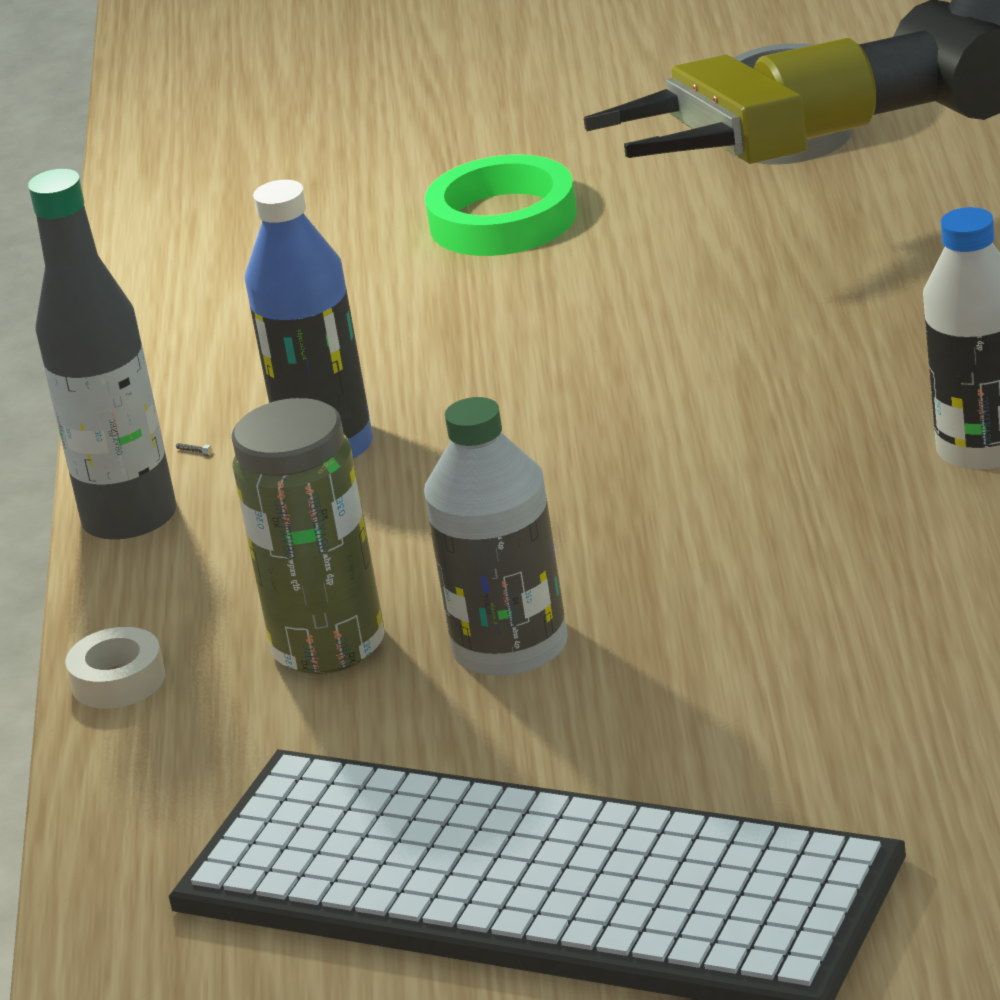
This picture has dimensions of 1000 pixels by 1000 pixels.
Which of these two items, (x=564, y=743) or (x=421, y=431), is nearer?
(x=564, y=743)

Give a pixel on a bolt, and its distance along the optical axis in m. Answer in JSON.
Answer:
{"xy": [203, 450], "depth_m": 2.257}

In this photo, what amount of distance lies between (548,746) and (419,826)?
0.107m

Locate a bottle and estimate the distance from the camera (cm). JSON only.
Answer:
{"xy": [97, 373], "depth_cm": 212.8}

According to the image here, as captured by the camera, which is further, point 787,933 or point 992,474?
point 992,474

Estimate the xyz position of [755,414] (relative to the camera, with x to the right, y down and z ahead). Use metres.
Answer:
(0.158, -0.053, 2.212)

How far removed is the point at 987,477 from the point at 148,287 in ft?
2.124

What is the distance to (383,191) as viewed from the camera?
2.539 meters

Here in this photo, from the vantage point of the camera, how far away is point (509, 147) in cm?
257.1

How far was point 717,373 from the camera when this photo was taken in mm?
2260

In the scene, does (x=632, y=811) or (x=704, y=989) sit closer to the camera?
(x=704, y=989)

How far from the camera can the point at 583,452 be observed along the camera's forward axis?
220.1 cm

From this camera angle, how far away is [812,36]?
2.658 m

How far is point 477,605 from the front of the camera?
198.7 centimetres

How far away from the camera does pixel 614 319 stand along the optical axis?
2337 millimetres

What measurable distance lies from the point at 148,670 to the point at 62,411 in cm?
20.0

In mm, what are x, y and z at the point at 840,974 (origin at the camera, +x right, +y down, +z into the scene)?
(165, 230, 1739)

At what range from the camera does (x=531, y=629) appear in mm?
1998

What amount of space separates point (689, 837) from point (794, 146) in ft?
1.835
